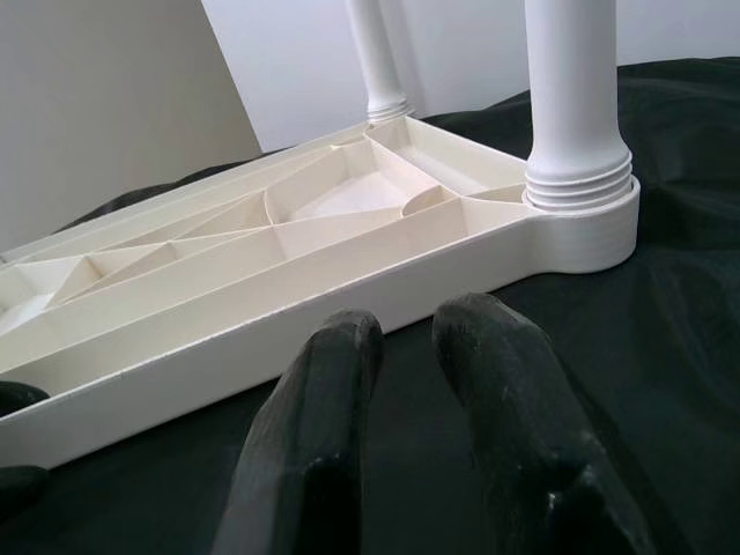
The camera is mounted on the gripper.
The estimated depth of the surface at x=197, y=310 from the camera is 23 centimeters.
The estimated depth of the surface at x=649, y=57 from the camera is 47 centimeters.
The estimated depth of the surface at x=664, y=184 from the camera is 25 centimeters.
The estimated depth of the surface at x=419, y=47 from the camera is 55 centimeters.
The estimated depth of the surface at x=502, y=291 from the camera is 22 centimeters.
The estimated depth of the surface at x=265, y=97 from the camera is 68 centimeters.
